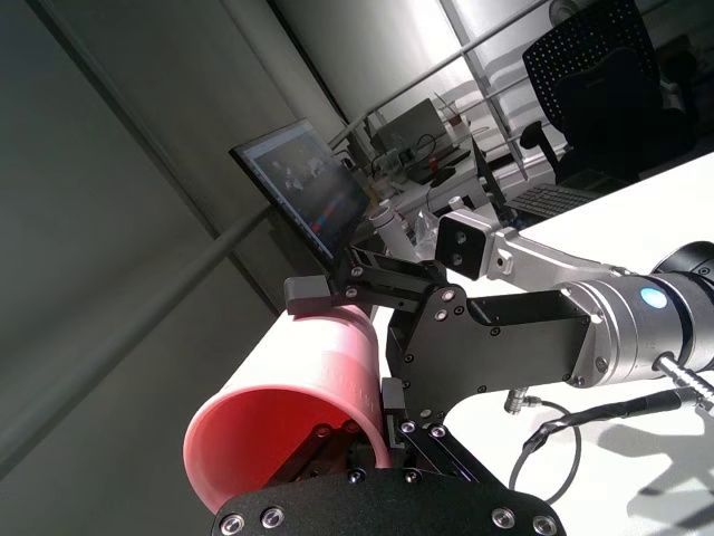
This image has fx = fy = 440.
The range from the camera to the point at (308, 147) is 1.38 m.
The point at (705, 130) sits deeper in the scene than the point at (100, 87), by 0.64 m.
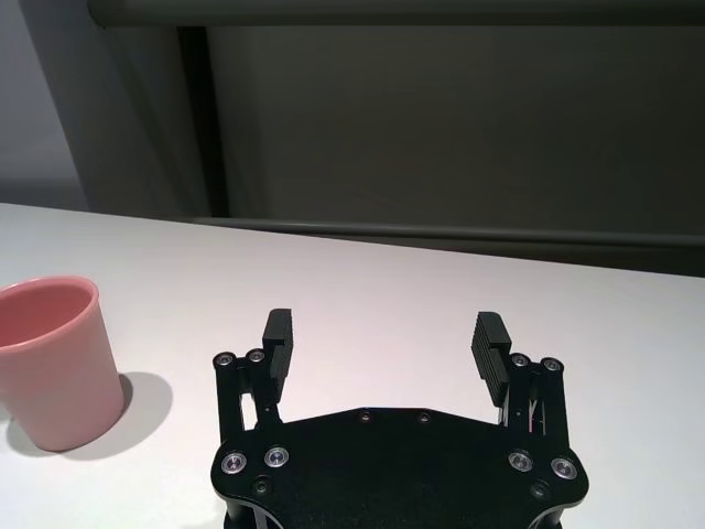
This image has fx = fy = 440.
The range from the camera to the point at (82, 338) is 0.23 m.
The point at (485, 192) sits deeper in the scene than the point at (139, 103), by 0.18 m.
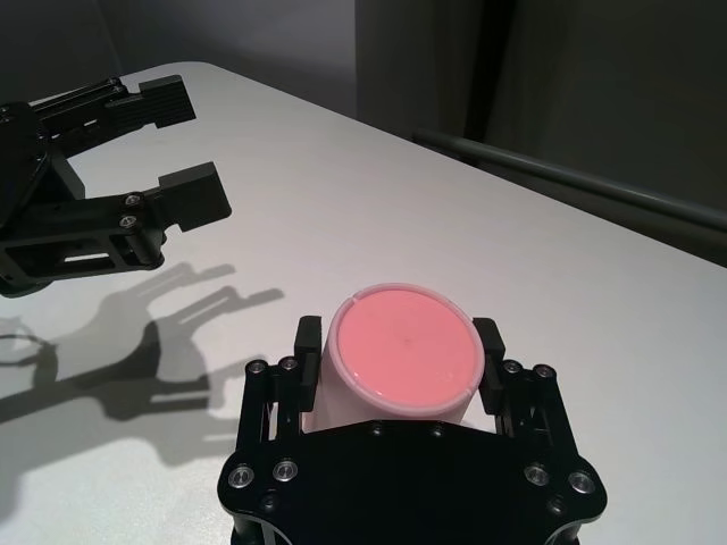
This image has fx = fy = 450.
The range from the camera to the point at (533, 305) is 0.28 m.
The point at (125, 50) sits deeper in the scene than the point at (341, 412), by 0.62 m.
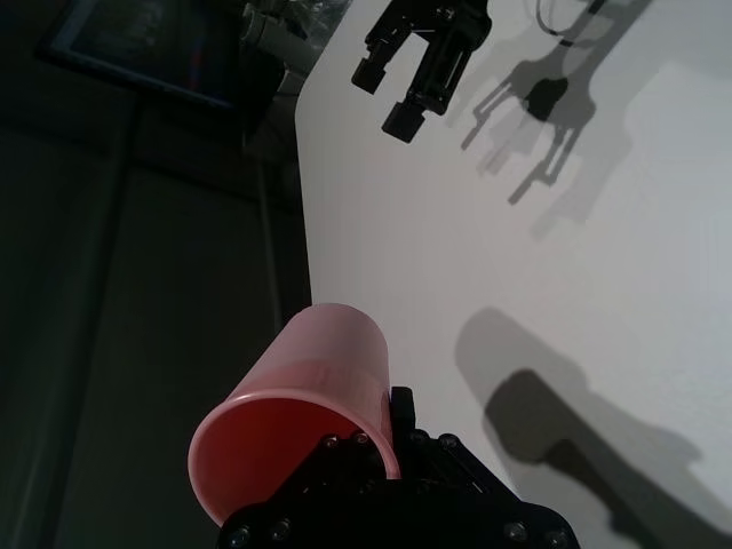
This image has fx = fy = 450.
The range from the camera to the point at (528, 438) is 0.27 m.
